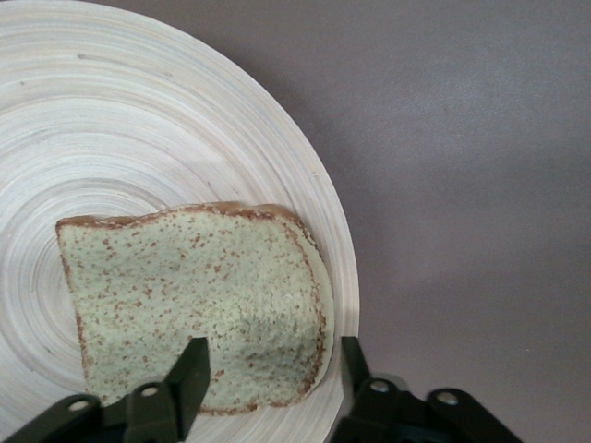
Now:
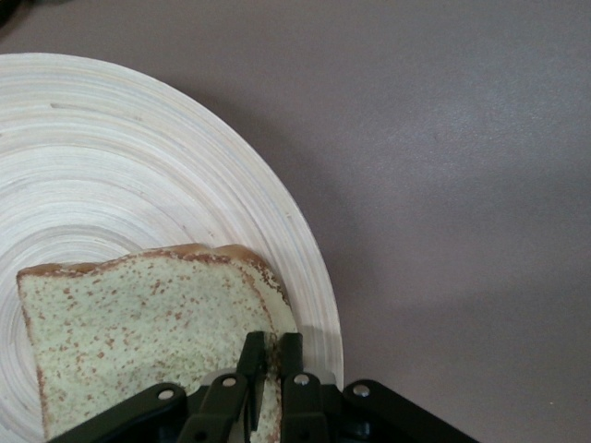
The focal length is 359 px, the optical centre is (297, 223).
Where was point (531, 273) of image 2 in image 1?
[521, 238]
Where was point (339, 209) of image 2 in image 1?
[352, 173]
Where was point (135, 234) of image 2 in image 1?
[159, 189]
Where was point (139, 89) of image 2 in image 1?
[172, 45]
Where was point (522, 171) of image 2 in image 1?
[520, 144]
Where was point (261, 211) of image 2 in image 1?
[288, 170]
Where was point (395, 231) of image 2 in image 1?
[403, 195]
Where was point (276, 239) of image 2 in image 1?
[301, 197]
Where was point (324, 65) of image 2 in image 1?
[345, 32]
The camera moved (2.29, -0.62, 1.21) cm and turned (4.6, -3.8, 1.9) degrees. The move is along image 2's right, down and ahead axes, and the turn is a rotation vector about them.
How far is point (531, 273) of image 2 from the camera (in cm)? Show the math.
In image 1: (521, 238)
Lens distortion: small
Without the rotation = (521, 238) rotated by (-4.6, 3.8, -1.9) degrees = (558, 260)
Shift in x = 558 - 531 = 27 px
Pixels from centre = 558 - 297 = 261 px
Depth = (focal length * move right - pixels from centre * move ahead) / shift = (359 * 2.29 - 261 * 1.21) / 27 = (822.11 - 315.81) / 27 = 506.3 / 27 = 18.8 cm
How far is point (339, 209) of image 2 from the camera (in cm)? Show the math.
In image 1: (352, 173)
Lens distortion: small
Without the rotation = (352, 173) rotated by (-4.6, 3.8, -1.9) degrees = (375, 199)
Shift in x = 375 - 339 = 36 px
Pixels from centre = 375 - 297 = 78 px
Depth = (focal length * move right - pixels from centre * move ahead) / shift = (359 * 2.29 - 78 * 1.21) / 36 = (822.11 - 94.38) / 36 = 727.73 / 36 = 20.2 cm
